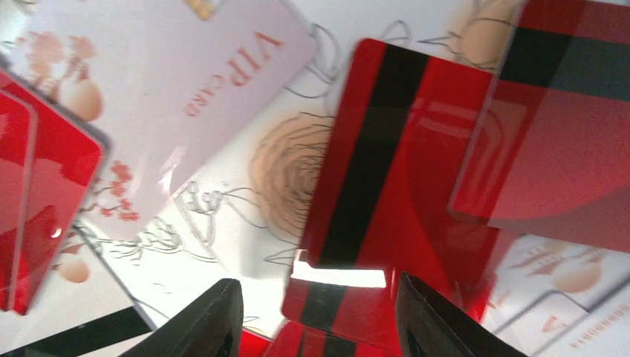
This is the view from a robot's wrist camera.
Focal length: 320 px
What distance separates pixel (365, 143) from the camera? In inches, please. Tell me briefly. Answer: Seen from the camera, pixel (365, 143) lies at a depth of 3.3 in.
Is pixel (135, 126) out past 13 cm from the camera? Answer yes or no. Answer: no
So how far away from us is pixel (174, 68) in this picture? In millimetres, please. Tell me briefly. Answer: The range from the camera to pixel (174, 68) is 80 mm.
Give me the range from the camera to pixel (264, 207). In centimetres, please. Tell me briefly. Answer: In this image, the depth of pixel (264, 207) is roughly 9.4 cm.
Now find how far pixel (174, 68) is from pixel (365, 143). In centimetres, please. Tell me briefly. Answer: Pixel (174, 68) lies at a distance from pixel (365, 143) of about 5.2 cm.
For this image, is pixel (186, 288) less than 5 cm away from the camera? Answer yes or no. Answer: no
